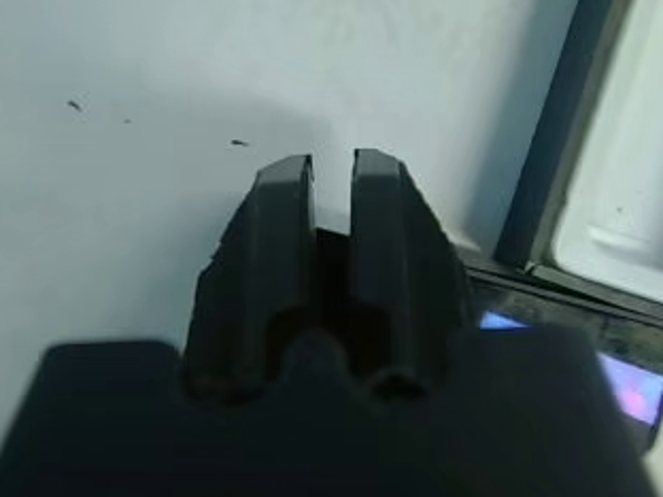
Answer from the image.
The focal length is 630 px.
Query: Please tell me the depth of point (579, 130) as seen from the camera.
Result: 4.5 in
Query: Give me the direct distance from point (610, 328) to point (579, 130).
Result: 1.6 in
Query: What's the 3D distance point (247, 49) to point (20, 389)?
Result: 3.5 in
Query: Camera distance of point (432, 69)?
Result: 5.3 in
Query: Say the depth of point (508, 105).
Result: 5.3 in
Query: Report the depth value at point (20, 389).
Result: 5.5 in
Query: What's the as-the-crow-flies distance from point (432, 69) to point (508, 105)?
Result: 0.7 in
Query: Distance of point (610, 328) from the lens?
Result: 4.9 in
